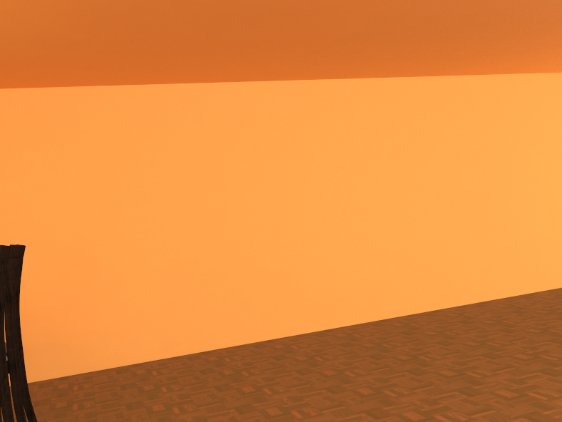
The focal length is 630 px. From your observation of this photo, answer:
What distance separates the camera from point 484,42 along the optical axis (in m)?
3.79

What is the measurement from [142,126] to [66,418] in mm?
1850

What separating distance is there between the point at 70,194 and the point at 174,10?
1.57 metres

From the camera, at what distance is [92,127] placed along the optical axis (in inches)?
154

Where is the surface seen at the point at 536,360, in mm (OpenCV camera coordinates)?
(1193, 696, 2871)

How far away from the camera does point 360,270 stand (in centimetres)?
440

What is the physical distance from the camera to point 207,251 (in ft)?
13.4

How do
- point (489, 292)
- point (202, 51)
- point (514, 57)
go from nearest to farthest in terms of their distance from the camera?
point (202, 51)
point (514, 57)
point (489, 292)

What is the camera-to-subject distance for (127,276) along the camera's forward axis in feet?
12.9

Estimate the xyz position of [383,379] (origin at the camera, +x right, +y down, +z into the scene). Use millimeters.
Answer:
(472, 775, 2866)

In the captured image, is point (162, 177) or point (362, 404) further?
point (162, 177)

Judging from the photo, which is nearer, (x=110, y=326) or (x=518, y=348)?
(x=518, y=348)

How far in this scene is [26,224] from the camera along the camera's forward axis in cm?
377

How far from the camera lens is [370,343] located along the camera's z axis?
3.67 metres

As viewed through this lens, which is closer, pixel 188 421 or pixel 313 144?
pixel 188 421

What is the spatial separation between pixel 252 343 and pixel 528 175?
2.52 meters

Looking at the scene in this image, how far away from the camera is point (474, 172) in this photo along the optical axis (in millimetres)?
4722

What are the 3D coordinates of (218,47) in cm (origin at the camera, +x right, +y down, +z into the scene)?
(-33, -85, 335)

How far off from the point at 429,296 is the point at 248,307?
1363 millimetres

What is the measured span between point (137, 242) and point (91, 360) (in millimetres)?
755

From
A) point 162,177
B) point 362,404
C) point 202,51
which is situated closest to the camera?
point 362,404

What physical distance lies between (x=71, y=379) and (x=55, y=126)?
1.49 meters

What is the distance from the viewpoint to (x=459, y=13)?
317cm
